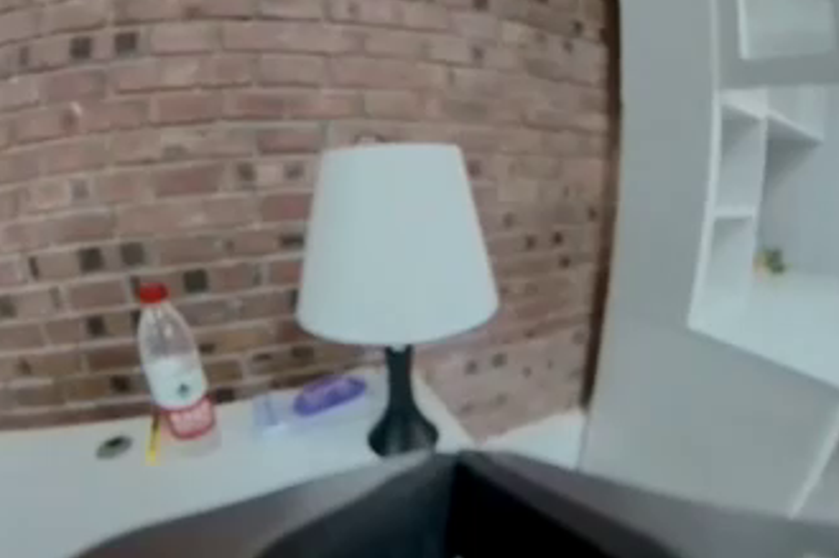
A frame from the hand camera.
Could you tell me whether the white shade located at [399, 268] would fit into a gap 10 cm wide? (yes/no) no
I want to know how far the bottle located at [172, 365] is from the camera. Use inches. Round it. 15
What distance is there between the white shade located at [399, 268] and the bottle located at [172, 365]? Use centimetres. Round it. 30
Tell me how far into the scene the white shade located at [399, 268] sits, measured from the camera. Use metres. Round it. 0.33
